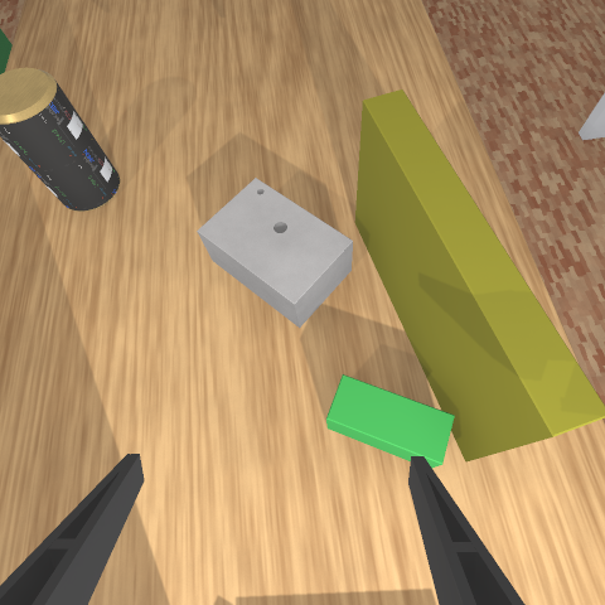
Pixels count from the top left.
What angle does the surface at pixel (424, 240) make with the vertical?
Around 0°.
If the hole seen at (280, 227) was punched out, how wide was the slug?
Around 12 mm.
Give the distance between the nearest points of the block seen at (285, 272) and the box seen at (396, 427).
Around 66 mm.
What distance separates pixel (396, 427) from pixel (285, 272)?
Around 146 mm.
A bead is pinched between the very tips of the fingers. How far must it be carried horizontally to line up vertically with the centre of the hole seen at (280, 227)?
Around 205 mm.
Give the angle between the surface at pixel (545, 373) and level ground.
Around 0°.
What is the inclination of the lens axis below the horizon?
Around 64°.
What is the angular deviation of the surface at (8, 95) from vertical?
Around 90°.
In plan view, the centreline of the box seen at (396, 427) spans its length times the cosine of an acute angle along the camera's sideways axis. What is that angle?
Around 22°.
